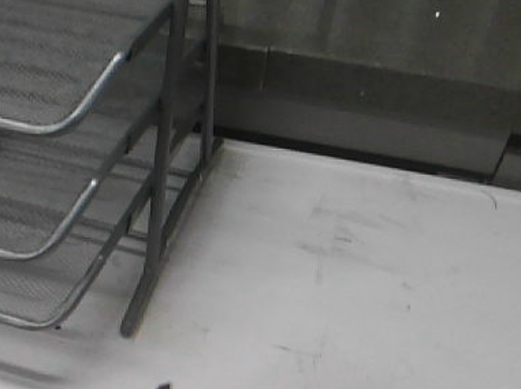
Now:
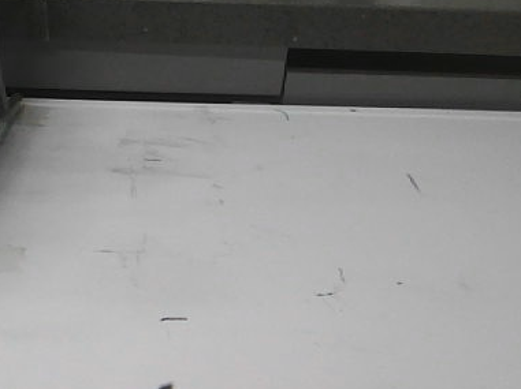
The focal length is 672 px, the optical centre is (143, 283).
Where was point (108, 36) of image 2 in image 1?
[322, 95]
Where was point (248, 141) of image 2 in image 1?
[447, 229]
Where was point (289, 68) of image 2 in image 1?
[508, 149]
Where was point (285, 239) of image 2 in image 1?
[469, 369]
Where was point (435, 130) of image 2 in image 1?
out of view
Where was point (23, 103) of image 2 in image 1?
[224, 146]
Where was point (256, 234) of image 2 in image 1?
[439, 356]
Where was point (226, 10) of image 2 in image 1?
[454, 88]
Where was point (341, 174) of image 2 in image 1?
out of view
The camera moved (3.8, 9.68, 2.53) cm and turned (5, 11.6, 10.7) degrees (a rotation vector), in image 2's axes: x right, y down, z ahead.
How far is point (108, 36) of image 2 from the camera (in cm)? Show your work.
Same point in image 1: (322, 95)
Lens distortion: small
Corrected for the turn = (322, 95) rotated by (-5, -11.6, -10.7) degrees = (150, 145)
Parallax in y = 145 - 36 = 109 px
Pixels from centre = 145 - 283 = -138 px
Depth = (focal length * move down - pixels from centre * move ahead) / parallax = (672 * 9.68 - (-138) * 2.53) / 109 = (6504.96 - (-349.14)) / 109 = 6854.1 / 109 = 62.9 cm
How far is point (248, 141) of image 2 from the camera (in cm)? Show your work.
Same point in image 1: (447, 229)
Lens distortion: small
Corrected for the turn = (447, 229) rotated by (-5, -11.6, -10.7) degrees = (286, 250)
Parallax in y = 250 - 141 = 109 px
Pixels from centre = 250 - 283 = -33 px
Depth = (focal length * move down - pixels from centre * move ahead) / parallax = (672 * 9.68 - (-33) * 2.53) / 109 = (6504.96 - (-83.49)) / 109 = 6588.45 / 109 = 60.4 cm
